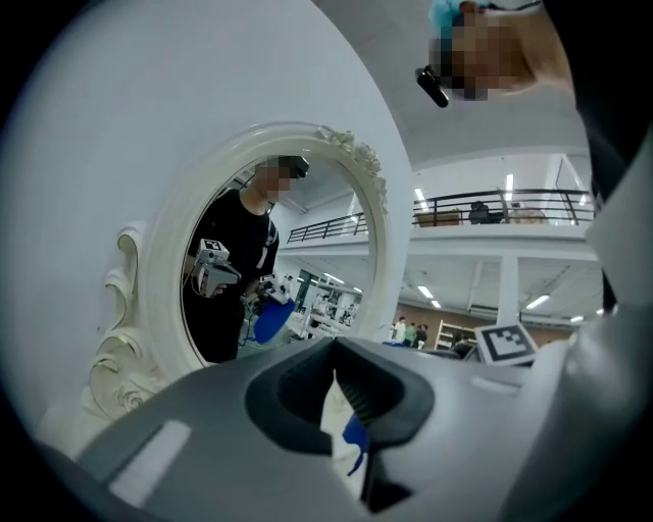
### In this picture, how far from the camera is the spot at 433,133 (mm)?
2519

### Camera-to-spot at 437,146 range (mm)?
2727

### Camera distance of the spot at 349,140 (mm)?
310

### What depth would a depth sensor at the camera report for the spot at 347,166 (mm)?
361

### whether the spot at 344,172 is farther from the viewer than the spot at 374,136
Return a boolean.
false

### From where this photo was taken, how far away is the spot at 333,164 (mm)?
353

